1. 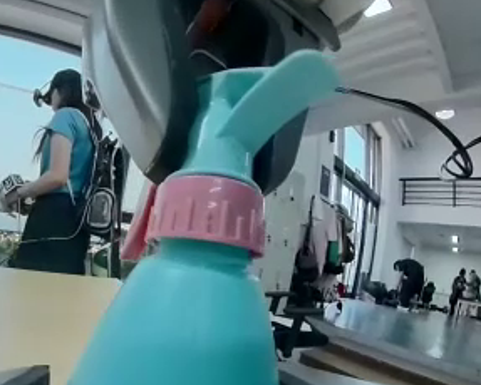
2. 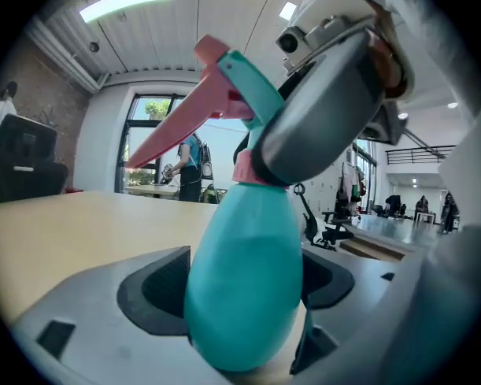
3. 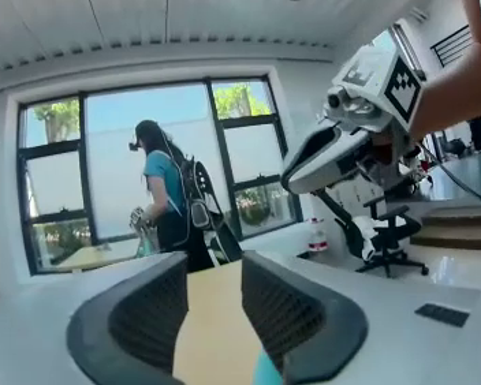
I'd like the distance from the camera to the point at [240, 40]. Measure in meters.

2.23

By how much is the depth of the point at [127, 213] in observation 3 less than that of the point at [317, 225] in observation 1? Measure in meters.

1.29

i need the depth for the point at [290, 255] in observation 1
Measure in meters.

2.80

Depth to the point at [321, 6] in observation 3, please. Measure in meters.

1.90

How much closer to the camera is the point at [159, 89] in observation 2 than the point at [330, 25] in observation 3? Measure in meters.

0.71

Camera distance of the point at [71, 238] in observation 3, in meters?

2.00

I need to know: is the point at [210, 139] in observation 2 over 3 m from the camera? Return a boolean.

false

